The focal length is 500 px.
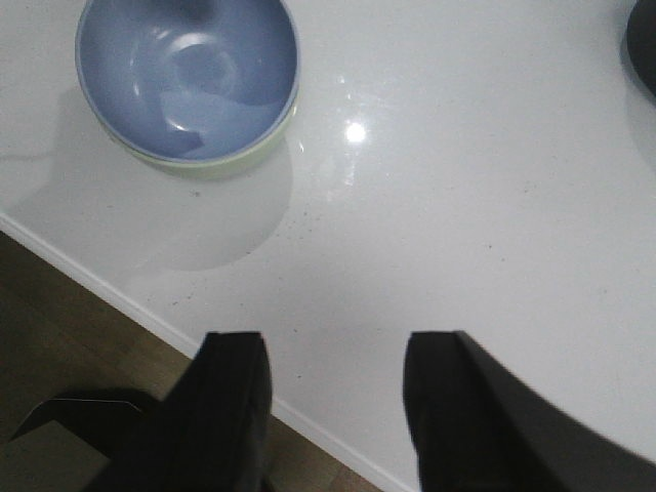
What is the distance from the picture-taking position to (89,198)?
35.6cm

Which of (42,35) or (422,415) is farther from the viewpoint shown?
(42,35)

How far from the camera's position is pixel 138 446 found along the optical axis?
0.081m

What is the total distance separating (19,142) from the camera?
36.9 cm

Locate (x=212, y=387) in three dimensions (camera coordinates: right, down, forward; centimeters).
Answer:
(-2.1, 2.8, 9.3)

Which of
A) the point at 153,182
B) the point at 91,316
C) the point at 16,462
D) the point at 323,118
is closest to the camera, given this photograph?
the point at 153,182

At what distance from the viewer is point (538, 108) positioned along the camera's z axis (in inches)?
15.62

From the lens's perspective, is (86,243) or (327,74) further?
(327,74)

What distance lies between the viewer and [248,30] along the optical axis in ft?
1.170

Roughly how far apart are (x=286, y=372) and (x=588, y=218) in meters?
0.239

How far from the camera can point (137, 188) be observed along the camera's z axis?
360mm

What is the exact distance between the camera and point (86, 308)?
43.26 inches

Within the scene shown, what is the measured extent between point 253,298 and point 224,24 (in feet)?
0.637

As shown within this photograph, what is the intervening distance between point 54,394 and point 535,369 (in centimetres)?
100.9

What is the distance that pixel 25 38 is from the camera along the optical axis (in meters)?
0.403

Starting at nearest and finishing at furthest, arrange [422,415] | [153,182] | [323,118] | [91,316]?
[422,415] → [153,182] → [323,118] → [91,316]

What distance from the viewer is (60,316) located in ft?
3.578

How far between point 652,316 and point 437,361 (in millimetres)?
311

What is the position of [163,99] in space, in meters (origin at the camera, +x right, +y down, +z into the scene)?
(-0.114, -0.095, 0.359)

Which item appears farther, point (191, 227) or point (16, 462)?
point (16, 462)

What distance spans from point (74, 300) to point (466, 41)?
99.9cm

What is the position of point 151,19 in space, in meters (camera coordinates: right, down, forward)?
(-0.117, -0.145, 0.344)

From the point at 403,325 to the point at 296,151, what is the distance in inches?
5.84
